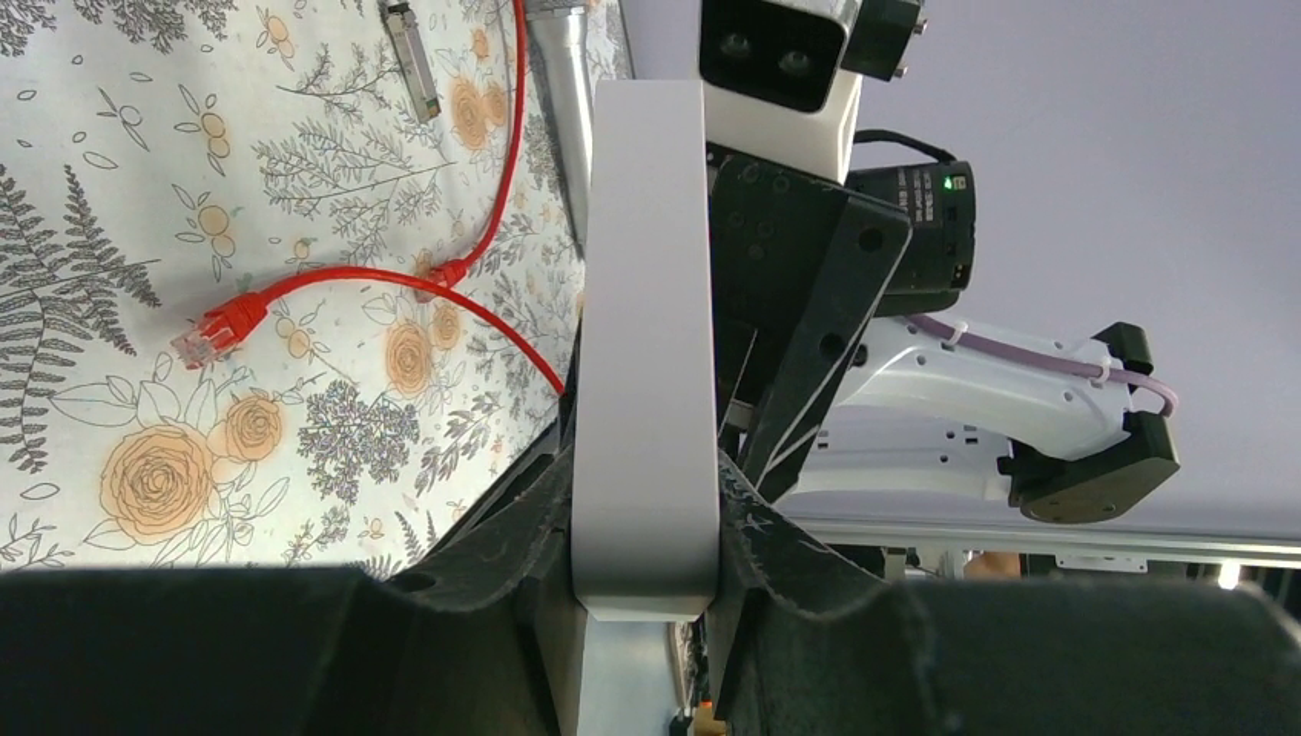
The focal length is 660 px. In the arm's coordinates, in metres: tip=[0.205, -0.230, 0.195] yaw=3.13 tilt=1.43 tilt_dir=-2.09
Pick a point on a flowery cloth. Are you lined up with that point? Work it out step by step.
Flowery cloth: at (223, 161)
Going straight down, the gripper lands at: (66, 464)
Gap right in the picture ≈ 0.036 m
Gap up in the picture ≈ 0.118 m
Picture right, in the arm's axes = (cos(yaw), sin(yaw)) = (cos(3.13), sin(3.13)) = (-1.000, 0.012)
Picture up, in the arm's axes = (-sin(yaw), cos(yaw)) = (-0.012, -1.000)
Move = gap right × picture right + gap up × picture up = 0.036 × (-1.000, 0.012) + 0.118 × (-0.012, -1.000) = (-0.037, -0.118) m
New position = tip + move = (0.205, -0.230) + (-0.037, -0.118) = (0.168, -0.348) m
Length of the move = √((-0.037)² + (-0.118)²) = 0.124 m
Lined up (within 0.02 m)? 0.124 ≥ 0.02, so no
